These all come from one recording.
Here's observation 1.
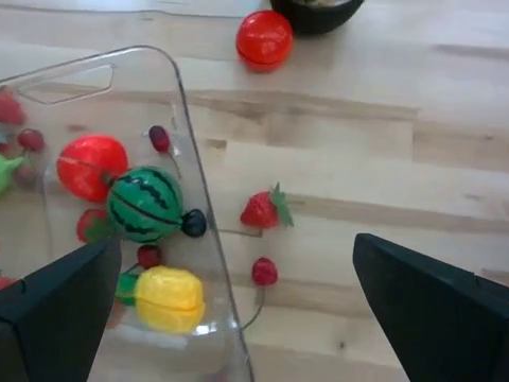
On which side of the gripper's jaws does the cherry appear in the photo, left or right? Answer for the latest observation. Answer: Left
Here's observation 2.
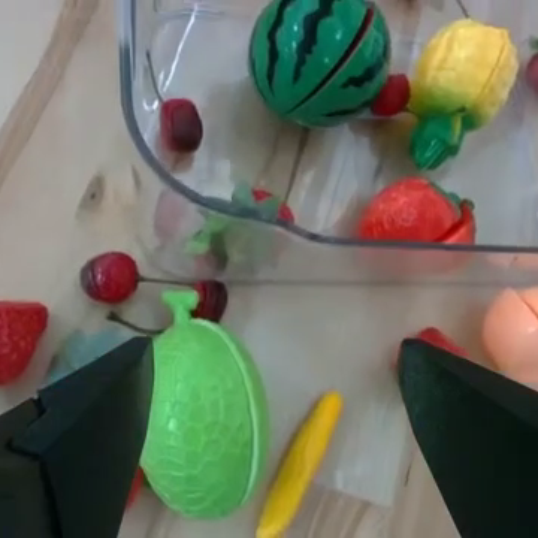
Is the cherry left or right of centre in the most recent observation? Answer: Left
